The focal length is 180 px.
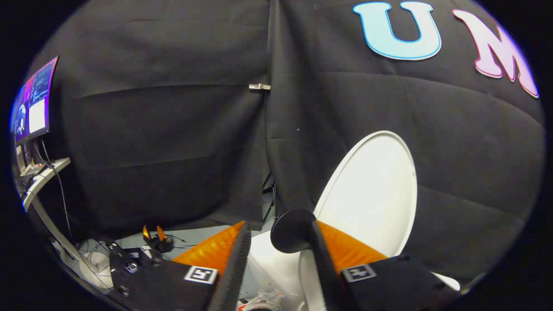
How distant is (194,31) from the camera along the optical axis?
21.08 inches

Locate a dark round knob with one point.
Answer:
(293, 230)

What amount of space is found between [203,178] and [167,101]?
45.8cm

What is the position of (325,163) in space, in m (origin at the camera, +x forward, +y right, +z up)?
(0.870, 0.236, -0.044)

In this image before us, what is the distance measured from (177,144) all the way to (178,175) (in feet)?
0.58

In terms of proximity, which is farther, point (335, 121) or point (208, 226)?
point (208, 226)

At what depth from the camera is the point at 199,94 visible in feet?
2.25

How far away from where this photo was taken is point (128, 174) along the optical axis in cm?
64.8

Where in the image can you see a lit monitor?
[35,101]

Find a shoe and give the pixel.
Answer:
(260, 303)

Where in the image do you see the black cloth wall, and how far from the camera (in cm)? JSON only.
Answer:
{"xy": [159, 110], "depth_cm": 62.3}

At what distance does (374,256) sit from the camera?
77mm

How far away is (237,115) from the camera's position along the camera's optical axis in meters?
0.81

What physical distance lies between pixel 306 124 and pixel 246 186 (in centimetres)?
51.5

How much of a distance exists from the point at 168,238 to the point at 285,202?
0.81 meters

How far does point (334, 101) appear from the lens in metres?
0.70

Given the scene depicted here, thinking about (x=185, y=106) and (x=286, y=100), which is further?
(x=286, y=100)

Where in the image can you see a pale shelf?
(43,180)

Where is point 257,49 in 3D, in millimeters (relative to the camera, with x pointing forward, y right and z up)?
(722, -94, 566)

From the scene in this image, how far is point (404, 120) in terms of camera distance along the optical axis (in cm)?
48.2

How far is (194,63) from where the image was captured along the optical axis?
0.61 meters

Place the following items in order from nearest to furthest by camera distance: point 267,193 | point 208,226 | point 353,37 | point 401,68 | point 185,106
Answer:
point 401,68 → point 353,37 → point 185,106 → point 208,226 → point 267,193

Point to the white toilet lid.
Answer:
(375, 194)
